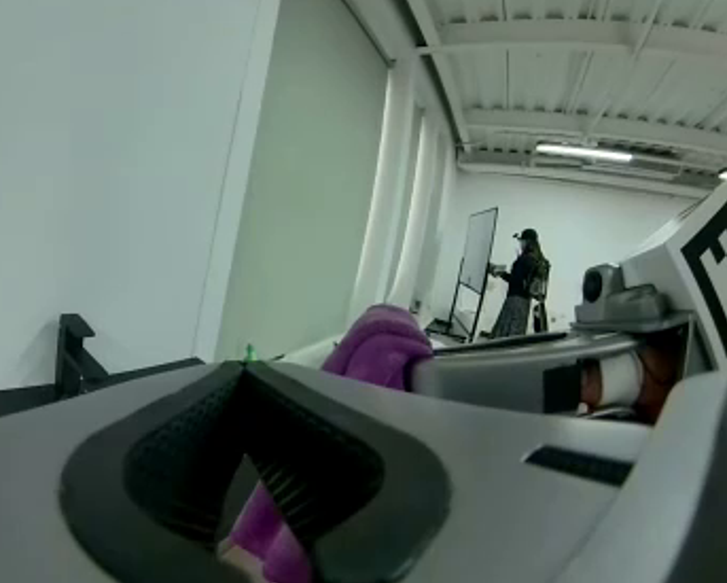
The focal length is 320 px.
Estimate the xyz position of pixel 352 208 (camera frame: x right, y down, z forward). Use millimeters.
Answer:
(-57, -566, 2222)

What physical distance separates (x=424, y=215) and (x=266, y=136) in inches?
102.50

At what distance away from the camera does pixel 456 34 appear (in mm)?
2297

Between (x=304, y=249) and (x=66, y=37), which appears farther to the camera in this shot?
(x=304, y=249)

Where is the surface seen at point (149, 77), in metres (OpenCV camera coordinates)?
(-0.445, -0.468, 0.485)

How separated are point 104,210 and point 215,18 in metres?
0.612

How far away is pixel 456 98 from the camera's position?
10.966 ft

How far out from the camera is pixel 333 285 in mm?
2246

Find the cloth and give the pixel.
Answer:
[376,346]

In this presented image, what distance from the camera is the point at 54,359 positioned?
18.84 inches

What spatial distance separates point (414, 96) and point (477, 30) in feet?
2.681

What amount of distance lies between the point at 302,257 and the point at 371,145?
113.6cm

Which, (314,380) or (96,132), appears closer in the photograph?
(314,380)

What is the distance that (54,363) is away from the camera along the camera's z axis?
48.1cm

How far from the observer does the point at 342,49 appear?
1.629 metres

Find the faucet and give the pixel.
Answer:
(77, 352)

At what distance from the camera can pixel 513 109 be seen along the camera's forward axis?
391.6cm

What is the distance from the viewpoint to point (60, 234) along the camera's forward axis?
1.388 ft
